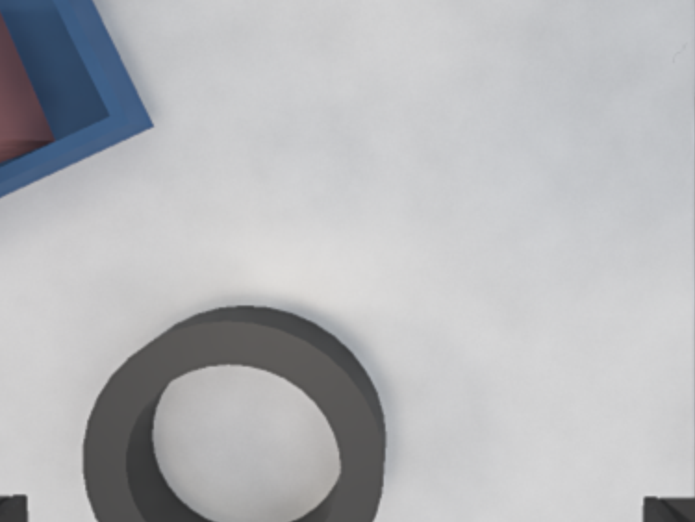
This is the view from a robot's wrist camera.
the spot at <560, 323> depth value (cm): 23
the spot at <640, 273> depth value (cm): 23
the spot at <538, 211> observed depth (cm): 23
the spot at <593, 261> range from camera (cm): 23
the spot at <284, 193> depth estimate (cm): 24
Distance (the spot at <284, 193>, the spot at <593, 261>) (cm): 12
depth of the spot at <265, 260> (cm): 24
